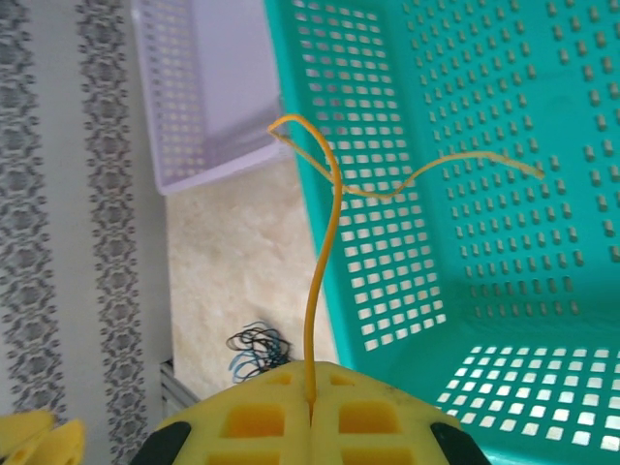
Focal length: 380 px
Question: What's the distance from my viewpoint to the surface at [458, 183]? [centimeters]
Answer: 28.2 cm

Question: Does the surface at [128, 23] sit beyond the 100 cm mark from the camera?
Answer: No

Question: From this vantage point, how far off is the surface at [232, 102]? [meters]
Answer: 0.482 m

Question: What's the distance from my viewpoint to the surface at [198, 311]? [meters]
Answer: 0.619 m

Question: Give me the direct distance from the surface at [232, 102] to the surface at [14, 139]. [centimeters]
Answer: 35.1 cm

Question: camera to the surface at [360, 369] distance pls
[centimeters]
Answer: 24.4 cm

